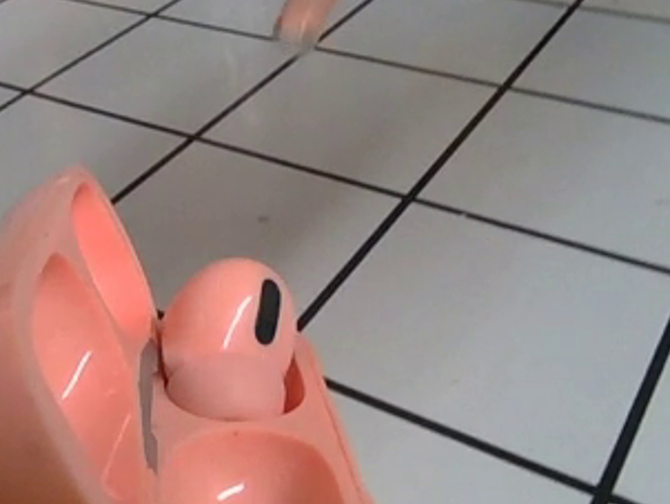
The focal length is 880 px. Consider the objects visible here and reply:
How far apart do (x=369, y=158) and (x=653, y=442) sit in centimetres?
16.3

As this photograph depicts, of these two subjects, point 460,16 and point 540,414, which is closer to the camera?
point 540,414

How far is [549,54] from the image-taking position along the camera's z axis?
17.16 inches

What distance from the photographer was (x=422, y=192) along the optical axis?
0.343 m

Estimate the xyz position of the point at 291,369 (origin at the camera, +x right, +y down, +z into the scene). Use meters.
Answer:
(-0.005, 0.013, 0.098)

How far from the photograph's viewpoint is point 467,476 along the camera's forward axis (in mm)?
236

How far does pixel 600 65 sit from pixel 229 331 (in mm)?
370

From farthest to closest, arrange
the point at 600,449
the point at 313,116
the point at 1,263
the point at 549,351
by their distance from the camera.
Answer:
the point at 313,116 → the point at 549,351 → the point at 600,449 → the point at 1,263

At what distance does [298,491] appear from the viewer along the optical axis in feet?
0.251

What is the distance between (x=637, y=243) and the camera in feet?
1.041

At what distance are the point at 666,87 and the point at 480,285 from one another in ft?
0.544

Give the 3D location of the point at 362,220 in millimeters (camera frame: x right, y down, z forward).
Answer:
(9, -11, 329)

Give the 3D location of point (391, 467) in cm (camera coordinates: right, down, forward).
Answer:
(1.5, 5.8, 23.8)

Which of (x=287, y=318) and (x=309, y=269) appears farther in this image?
(x=309, y=269)

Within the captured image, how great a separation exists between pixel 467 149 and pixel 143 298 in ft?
0.924

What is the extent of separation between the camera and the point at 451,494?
23.1cm

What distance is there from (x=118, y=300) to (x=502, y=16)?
0.411 m

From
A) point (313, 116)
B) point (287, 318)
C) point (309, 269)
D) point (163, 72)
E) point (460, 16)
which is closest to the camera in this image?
point (287, 318)

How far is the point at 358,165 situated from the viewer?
0.358 m

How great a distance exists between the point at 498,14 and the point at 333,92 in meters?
0.116

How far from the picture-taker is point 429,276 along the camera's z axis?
0.992ft

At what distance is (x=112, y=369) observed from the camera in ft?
0.249

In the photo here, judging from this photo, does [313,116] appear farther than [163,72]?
No
